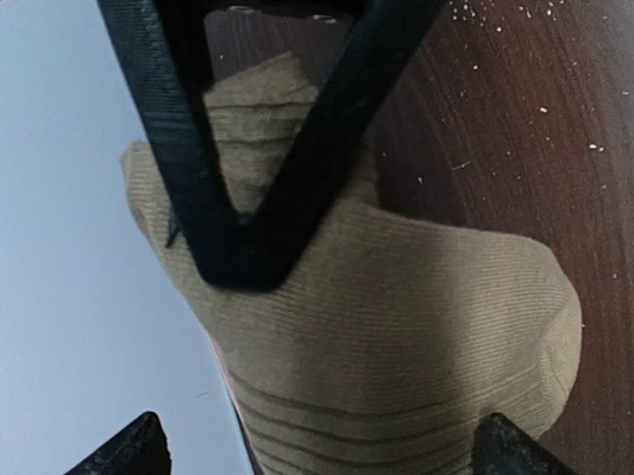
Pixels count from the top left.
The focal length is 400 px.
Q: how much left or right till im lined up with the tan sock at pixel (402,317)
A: 1.5 centimetres right
